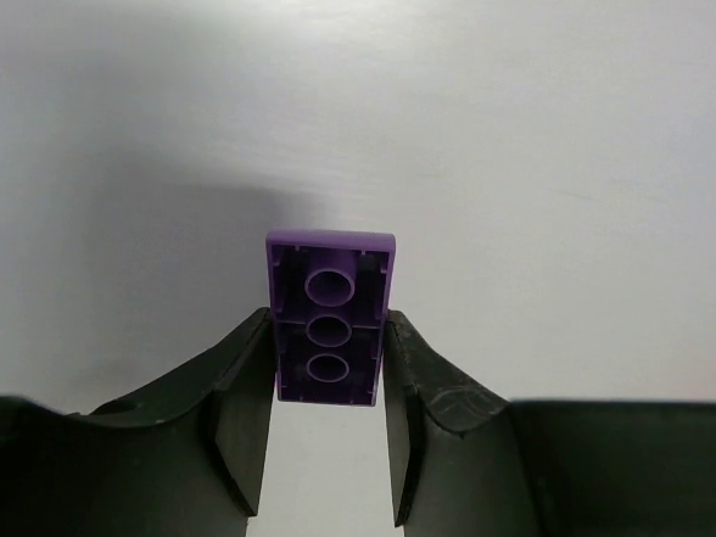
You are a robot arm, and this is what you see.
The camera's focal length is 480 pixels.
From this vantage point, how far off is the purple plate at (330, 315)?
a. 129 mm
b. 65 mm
a.
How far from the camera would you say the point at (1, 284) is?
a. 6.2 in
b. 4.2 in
a.
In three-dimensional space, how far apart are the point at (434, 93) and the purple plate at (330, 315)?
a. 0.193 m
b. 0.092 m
b.
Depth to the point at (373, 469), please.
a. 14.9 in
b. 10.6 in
b.
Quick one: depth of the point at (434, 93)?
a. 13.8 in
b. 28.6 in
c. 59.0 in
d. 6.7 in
d.
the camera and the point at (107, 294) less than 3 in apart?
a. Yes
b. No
b.
